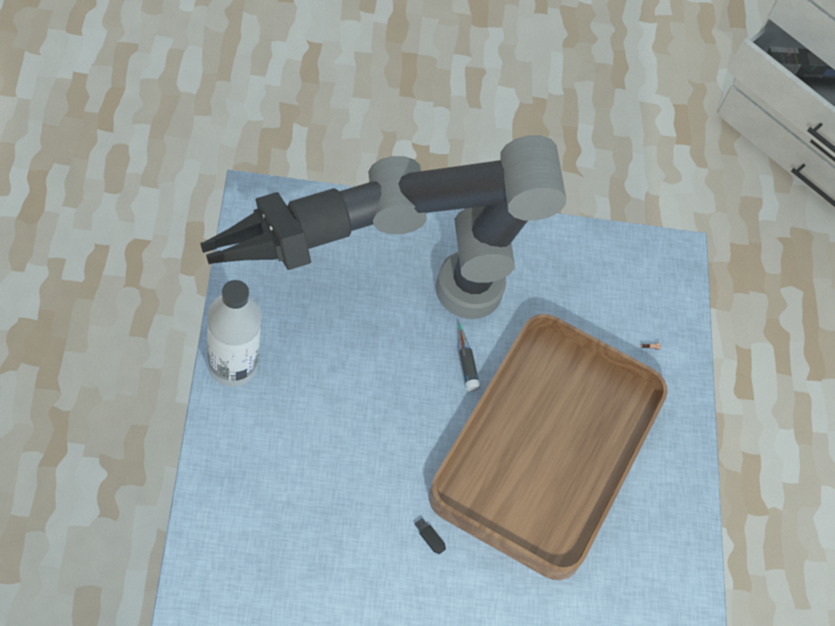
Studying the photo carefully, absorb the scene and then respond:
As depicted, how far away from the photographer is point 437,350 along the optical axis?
5.552ft

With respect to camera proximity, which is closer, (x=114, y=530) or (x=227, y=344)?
(x=227, y=344)

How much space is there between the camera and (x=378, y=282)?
1730 millimetres

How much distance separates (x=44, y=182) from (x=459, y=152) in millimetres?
849

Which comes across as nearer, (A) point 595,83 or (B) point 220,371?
(B) point 220,371

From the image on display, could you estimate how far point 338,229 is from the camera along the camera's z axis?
1.614 m

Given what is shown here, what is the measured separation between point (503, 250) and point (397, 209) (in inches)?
5.35

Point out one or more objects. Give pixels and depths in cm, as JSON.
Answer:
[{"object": "marker", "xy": [468, 363], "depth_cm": 167.0}, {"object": "plug", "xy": [430, 536], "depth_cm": 156.1}]

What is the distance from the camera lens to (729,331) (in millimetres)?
2721

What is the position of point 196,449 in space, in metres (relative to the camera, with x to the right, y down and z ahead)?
(-0.258, 0.160, 1.583)

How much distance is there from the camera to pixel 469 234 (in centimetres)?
161.9

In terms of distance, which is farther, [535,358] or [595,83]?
[595,83]

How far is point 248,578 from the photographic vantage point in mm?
1516

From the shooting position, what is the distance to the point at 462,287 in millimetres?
1694

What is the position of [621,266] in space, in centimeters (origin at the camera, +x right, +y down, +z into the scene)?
(27.1, -6.2, 179.4)

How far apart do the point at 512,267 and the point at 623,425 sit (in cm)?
24.3

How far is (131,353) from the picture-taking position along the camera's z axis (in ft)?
8.255

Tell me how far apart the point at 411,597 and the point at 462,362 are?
0.304 metres
